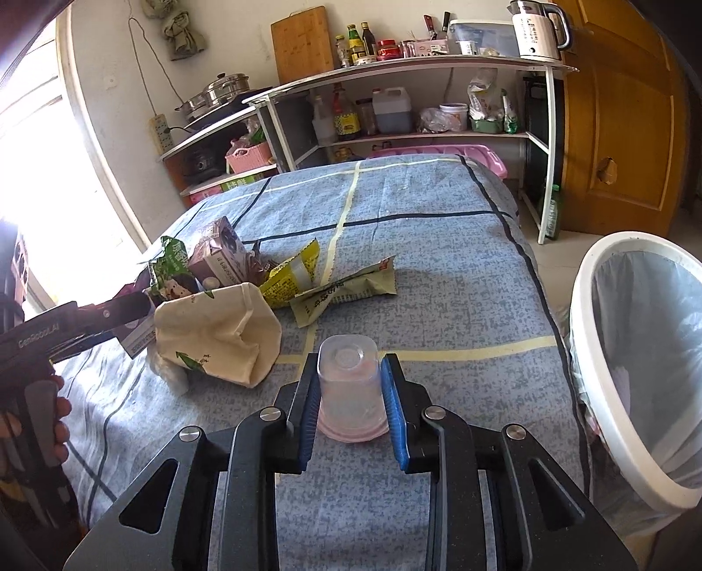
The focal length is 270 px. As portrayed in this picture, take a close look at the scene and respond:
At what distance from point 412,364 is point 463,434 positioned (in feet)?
0.260

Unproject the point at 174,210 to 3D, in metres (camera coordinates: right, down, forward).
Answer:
(-0.937, -0.458, 1.179)

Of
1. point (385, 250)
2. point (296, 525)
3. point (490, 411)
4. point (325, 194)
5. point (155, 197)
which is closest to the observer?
point (296, 525)

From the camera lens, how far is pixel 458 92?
89.6 cm

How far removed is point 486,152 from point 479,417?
108.2 cm

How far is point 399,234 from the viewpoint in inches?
9.09

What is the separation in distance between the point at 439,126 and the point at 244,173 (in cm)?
85.1

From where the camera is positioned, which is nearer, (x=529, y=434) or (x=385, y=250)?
(x=529, y=434)

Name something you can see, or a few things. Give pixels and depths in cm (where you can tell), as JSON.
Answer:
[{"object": "clear bag", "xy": [636, 364]}, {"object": "blue checked cloth", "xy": [438, 272], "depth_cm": 18.6}, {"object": "flat olive-green sachet", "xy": [346, 290], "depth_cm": 18.0}, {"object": "crumpled cream paper bag", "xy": [219, 334], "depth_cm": 16.2}, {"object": "upturned clear plastic cup", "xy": [349, 391]}]

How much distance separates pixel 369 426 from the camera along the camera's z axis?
11.8 cm

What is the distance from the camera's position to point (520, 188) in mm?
1079

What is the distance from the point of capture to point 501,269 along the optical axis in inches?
6.69

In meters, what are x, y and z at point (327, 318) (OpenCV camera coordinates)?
(-0.015, 0.015, 0.183)

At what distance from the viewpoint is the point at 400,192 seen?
0.969 feet

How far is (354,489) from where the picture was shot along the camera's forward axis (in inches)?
3.99

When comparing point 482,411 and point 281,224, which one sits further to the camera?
point 281,224

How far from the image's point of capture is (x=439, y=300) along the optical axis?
0.168 m

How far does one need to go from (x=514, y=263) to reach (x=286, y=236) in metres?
0.224
